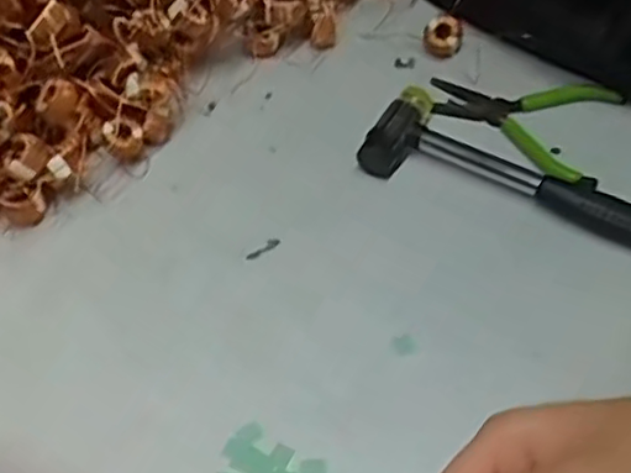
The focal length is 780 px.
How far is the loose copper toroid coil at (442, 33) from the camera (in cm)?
51.3
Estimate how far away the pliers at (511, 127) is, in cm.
48.4
